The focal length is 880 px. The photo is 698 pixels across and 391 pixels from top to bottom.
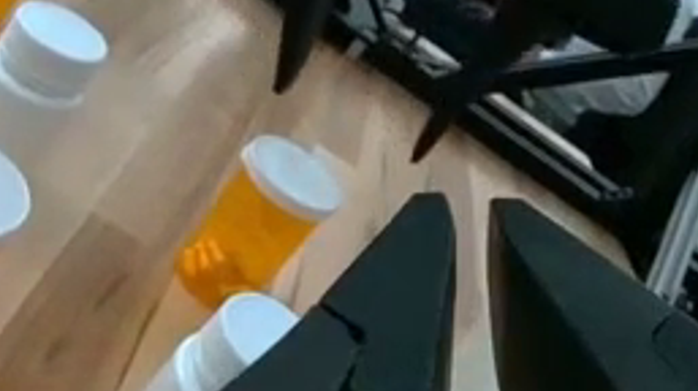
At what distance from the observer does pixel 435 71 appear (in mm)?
802

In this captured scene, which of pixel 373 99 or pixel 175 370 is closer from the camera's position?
pixel 175 370

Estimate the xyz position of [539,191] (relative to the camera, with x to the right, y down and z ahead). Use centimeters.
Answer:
(17.6, -0.5, 80.8)

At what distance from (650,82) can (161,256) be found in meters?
0.608

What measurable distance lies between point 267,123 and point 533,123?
37.1cm

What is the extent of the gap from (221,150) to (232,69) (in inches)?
4.26

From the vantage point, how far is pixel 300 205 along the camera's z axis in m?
0.357

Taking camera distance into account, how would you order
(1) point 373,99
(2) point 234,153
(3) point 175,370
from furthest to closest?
(1) point 373,99 > (2) point 234,153 > (3) point 175,370

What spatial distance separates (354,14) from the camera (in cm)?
77.8

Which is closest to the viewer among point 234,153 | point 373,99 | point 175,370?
point 175,370

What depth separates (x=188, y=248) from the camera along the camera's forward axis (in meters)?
0.392

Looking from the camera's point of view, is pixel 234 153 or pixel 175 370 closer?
pixel 175 370

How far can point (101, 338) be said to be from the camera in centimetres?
34.3

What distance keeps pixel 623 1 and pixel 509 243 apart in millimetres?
244

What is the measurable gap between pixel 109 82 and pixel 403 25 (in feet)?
1.273

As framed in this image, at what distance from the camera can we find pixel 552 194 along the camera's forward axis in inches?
32.53

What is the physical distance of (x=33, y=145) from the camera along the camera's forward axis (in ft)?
1.130

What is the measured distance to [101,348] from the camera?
1.114 feet

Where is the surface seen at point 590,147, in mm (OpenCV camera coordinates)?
(249, -49, 893)

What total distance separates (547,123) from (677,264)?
197mm

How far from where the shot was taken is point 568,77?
2.602ft

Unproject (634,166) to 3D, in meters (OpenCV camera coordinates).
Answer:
(0.278, -0.028, 0.843)
